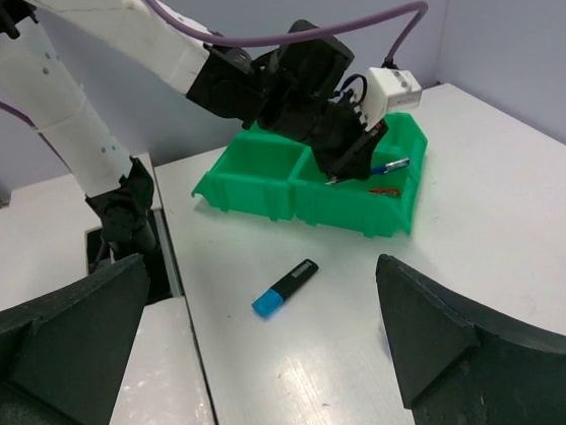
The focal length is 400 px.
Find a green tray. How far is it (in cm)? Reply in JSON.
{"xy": [241, 177], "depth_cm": 60.3}
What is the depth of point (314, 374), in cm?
43.6
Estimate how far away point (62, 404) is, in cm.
9.1
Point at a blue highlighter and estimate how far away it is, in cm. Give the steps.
Pixel: (284, 289)
Opposite edges: (257, 312), (314, 262)
Apparent size = √((314 - 257)² + (312 - 262)²) = 76 px
Physical size ≈ 10.3 cm
Distance = focal length · physical size / apparent size = 400 · 10.3 / 76 = 54.2 cm
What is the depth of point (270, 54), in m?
0.435
